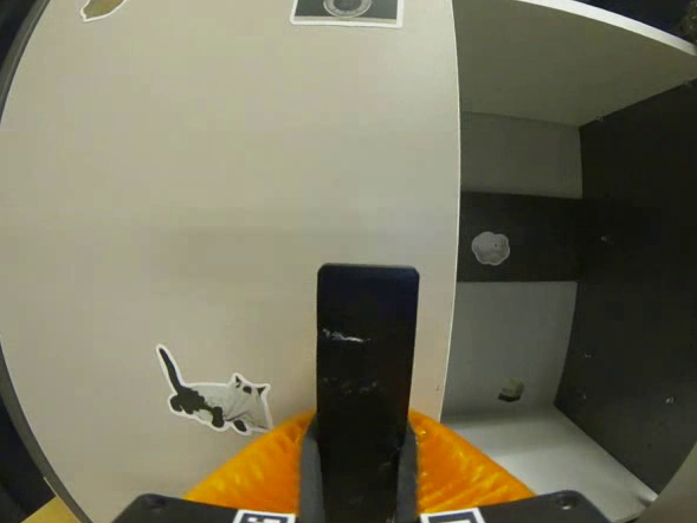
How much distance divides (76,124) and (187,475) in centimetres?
21.2

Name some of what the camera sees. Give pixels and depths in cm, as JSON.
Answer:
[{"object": "cabinet", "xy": [548, 58], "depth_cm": 23.5}]

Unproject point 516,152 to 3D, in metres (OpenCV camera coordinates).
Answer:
(0.217, -0.157, 0.434)

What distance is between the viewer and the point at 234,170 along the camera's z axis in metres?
0.141

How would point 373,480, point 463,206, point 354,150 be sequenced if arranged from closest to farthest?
1. point 373,480
2. point 354,150
3. point 463,206

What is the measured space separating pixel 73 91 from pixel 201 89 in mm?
82

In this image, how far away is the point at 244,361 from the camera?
149 millimetres

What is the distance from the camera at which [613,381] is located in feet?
1.117

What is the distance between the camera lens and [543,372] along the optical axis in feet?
1.538

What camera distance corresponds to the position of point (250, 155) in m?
0.140

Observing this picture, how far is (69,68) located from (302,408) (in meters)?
0.232

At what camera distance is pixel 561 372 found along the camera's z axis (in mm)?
466

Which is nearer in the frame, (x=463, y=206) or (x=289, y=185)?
(x=289, y=185)

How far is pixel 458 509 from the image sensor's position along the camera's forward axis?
71 mm

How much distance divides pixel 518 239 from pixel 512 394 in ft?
0.826

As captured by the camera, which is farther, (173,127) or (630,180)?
(630,180)

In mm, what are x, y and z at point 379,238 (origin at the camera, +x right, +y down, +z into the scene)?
(12, -10, 142)

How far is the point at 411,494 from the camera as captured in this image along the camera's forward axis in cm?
8.0
